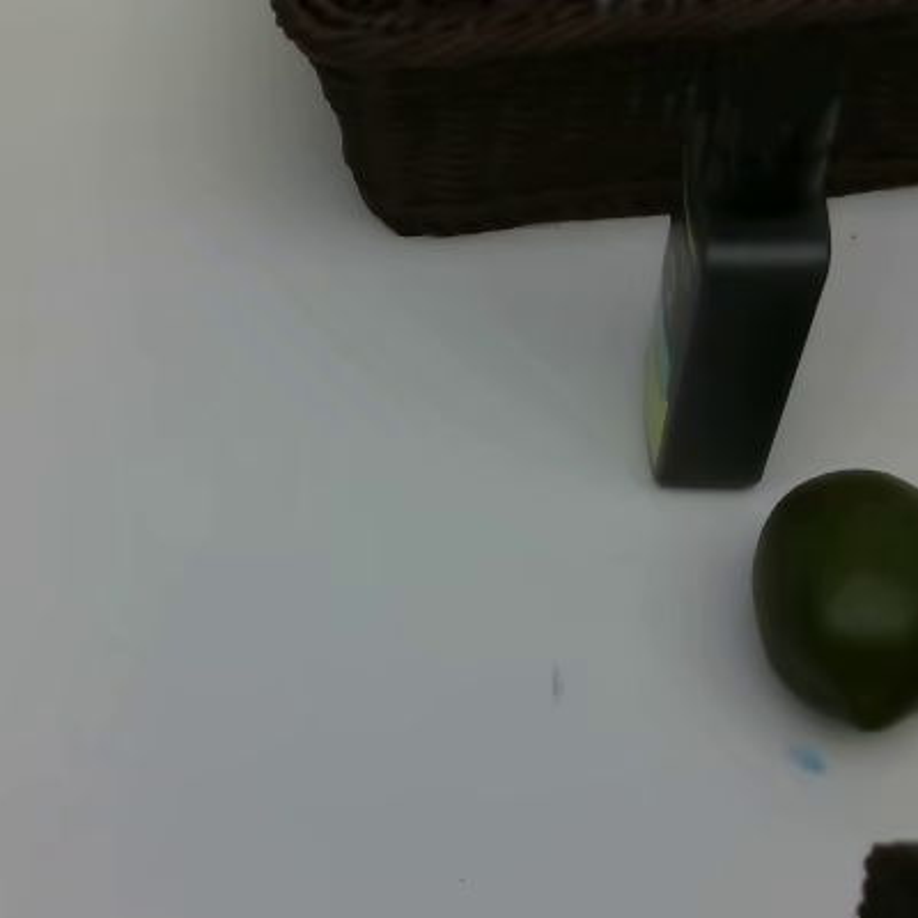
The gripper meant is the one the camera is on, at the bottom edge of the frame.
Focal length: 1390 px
jaw tips to the bottle at 737,343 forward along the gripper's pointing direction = 27.9 cm.
the bottle at 737,343 left/right of gripper = Right.
